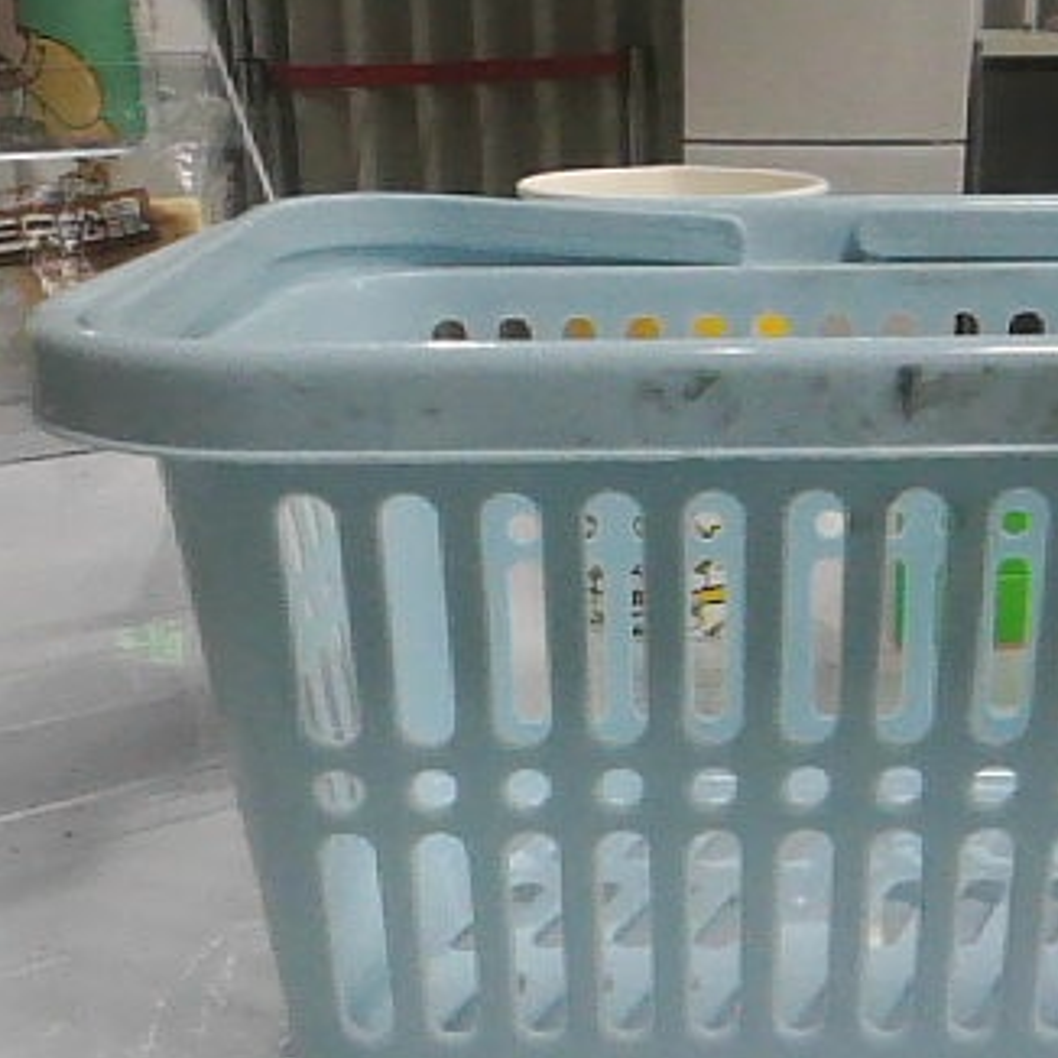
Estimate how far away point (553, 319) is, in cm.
47.5
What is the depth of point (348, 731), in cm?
31.9
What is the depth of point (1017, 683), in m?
0.314
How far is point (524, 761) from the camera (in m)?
0.322
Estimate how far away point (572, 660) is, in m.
0.313
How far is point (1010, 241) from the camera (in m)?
0.472
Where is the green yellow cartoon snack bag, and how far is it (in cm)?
(40, 56), 58.5 cm
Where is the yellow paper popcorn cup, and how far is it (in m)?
(595, 186), 0.668 m
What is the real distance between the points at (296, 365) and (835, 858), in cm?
14.5
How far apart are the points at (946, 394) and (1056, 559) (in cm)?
4.7
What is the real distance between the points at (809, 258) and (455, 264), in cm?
10.5
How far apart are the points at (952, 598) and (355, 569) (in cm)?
11.4
